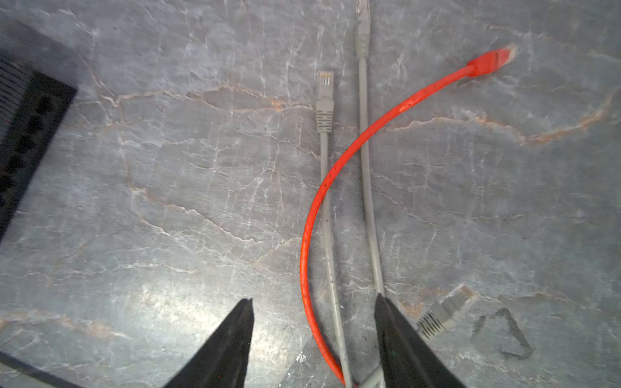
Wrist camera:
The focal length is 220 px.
Prompt: To stop the grey plug near [325, 100] from being pushed sideways into the red plug near [492, 60], which side of the grey plug near [325, 100] should a stopper go on, right or left, as the camera sees it?
Response: right

Prompt: Which side of centre would the red plug near [492, 60] appear on in a copy of this photo wrongly mirrored left-to-right once, left or right?
Response: left

